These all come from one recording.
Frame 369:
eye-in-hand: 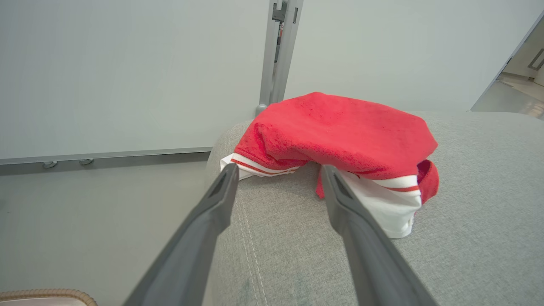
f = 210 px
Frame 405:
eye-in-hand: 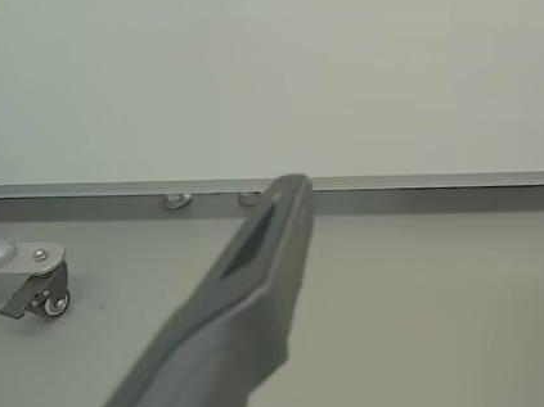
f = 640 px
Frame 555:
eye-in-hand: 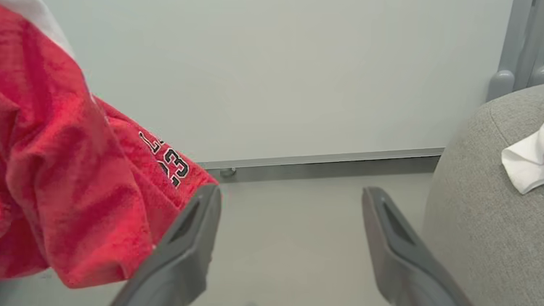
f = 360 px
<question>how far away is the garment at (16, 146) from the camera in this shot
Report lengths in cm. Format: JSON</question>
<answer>{"value_cm": 16.4}</answer>
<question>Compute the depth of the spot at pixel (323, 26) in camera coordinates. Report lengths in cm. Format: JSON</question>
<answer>{"value_cm": 59.6}</answer>
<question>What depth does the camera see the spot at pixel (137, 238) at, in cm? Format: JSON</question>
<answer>{"value_cm": 20.4}</answer>
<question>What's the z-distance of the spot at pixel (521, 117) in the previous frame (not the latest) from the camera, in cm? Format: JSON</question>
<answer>{"value_cm": 64.9}</answer>
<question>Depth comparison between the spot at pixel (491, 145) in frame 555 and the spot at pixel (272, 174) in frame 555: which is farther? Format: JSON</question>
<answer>{"value": "spot at pixel (272, 174) in frame 555"}</answer>
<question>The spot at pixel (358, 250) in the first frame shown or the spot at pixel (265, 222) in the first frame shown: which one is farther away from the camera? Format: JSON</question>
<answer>{"value": "spot at pixel (265, 222) in the first frame shown"}</answer>
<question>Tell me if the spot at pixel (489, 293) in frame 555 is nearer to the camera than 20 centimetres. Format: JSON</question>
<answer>{"value": false}</answer>
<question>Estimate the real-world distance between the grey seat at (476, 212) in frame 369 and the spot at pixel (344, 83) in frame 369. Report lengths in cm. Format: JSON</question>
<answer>{"value_cm": 53.5}</answer>
